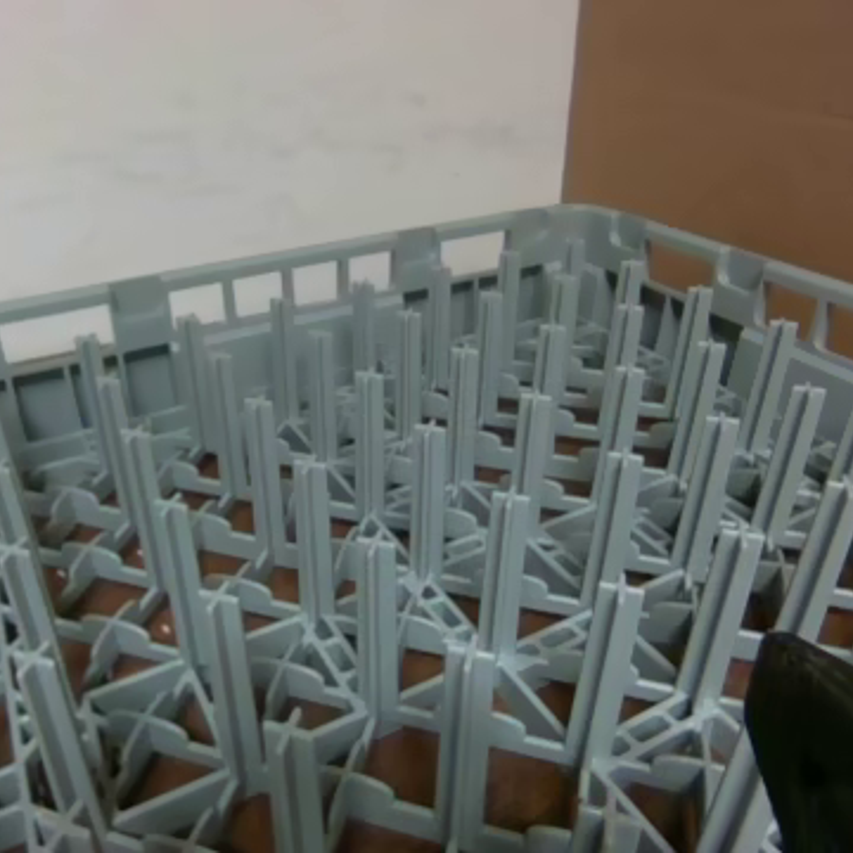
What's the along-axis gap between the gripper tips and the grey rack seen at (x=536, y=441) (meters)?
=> About 0.243 m, forward only.
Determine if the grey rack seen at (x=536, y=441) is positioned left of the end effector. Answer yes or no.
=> No.
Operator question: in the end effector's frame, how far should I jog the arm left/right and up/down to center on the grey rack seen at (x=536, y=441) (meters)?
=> It's 0.079 m right and 0.082 m down.
